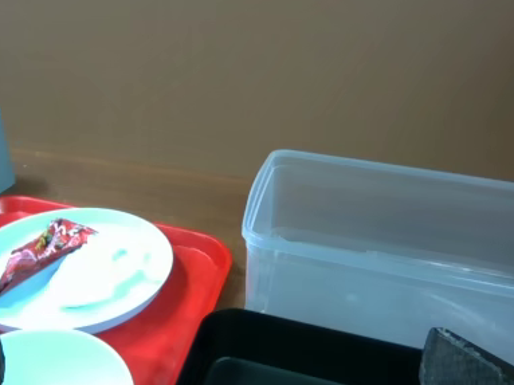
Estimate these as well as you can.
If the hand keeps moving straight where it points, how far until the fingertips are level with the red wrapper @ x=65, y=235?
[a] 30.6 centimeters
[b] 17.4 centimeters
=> a
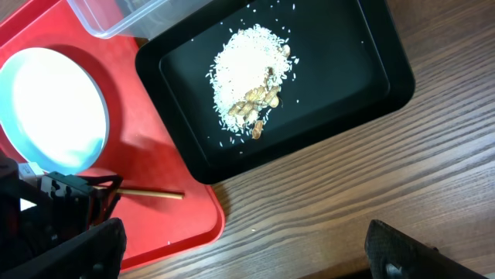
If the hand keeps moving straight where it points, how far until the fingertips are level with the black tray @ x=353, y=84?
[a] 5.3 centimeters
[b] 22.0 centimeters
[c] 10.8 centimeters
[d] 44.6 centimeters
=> b
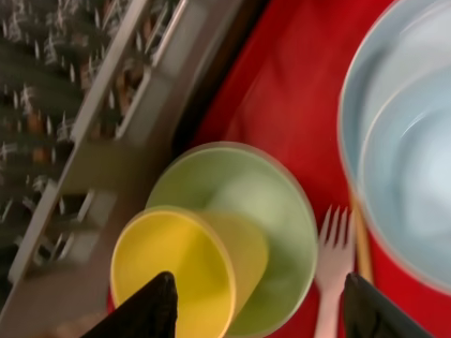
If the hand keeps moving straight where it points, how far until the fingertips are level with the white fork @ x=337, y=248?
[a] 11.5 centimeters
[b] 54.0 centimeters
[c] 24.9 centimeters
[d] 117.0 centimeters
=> a
